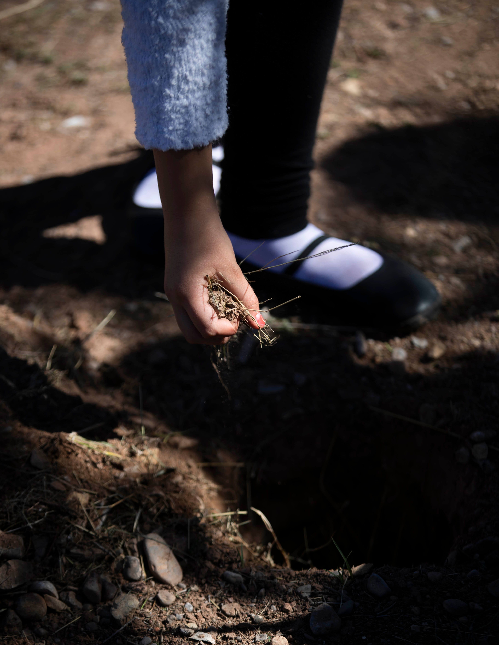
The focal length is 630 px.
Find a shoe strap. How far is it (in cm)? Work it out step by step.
Position in the image: (304, 255)
Edges: (284, 275), (325, 235)
Size in the image = sqrt((325 - 284)^2 + (275 - 235)^2) = 57 px
Real size: about 5.3 cm
Distance = focal length * real size / size in the image = 630 * 5.3 / 57 = 58.6 cm
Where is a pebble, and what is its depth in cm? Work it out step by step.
Position in the image: (162, 560)
Edges: (148, 534), (175, 585)
Size in the image = sqrt((175 - 148)^2 + (585 - 534)^2) = 58 px
Real size: about 4.0 cm
Distance = focal length * real size / size in the image = 630 * 4.0 / 58 = 43.4 cm
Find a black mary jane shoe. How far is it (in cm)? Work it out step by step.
Position in the image: (363, 299)
Edges: (241, 267), (441, 304)
Size in the image = sqrt((441 - 241)^2 + (304 - 267)^2) = 203 px
Real size: about 18.5 cm
Distance = focal length * real size / size in the image = 630 * 18.5 / 203 = 57.4 cm
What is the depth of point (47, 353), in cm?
56.4
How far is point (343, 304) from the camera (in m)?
0.585
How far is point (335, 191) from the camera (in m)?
0.725
